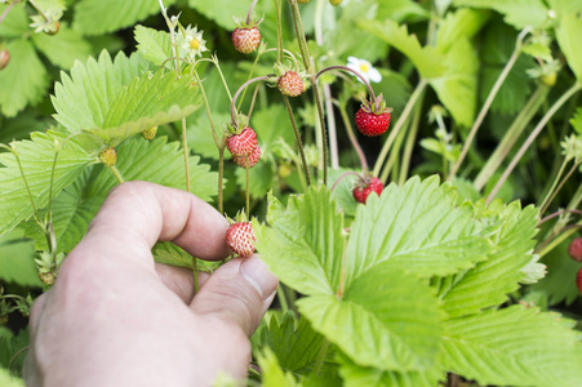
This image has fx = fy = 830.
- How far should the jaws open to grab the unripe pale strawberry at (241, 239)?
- About 1.3 centimeters, judging by the image.
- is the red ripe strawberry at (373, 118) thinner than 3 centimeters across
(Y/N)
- Y
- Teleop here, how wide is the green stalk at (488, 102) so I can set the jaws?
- Somewhere near 0.4 centimeters.
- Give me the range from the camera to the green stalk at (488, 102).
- Depth: 45.8 centimeters.
